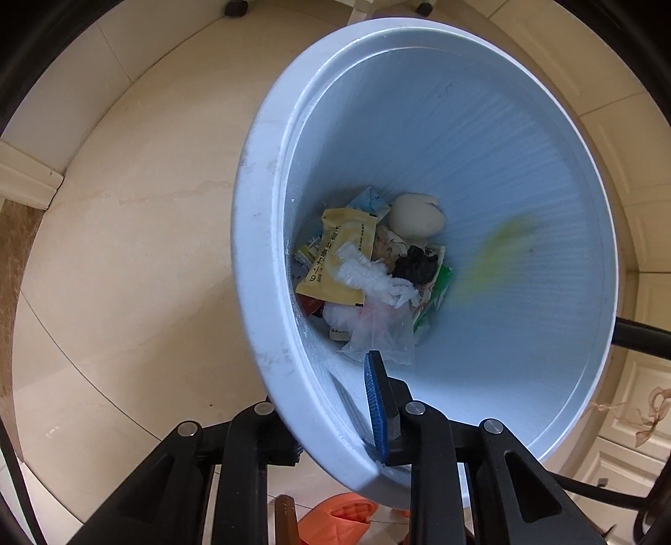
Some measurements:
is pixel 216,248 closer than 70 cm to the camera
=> Yes.
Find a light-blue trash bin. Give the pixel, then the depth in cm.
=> 259,209, 6.1 cm
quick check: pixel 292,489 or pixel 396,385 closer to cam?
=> Pixel 396,385 is nearer.
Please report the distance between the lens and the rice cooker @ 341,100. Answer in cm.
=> I can't find the rice cooker in this picture.
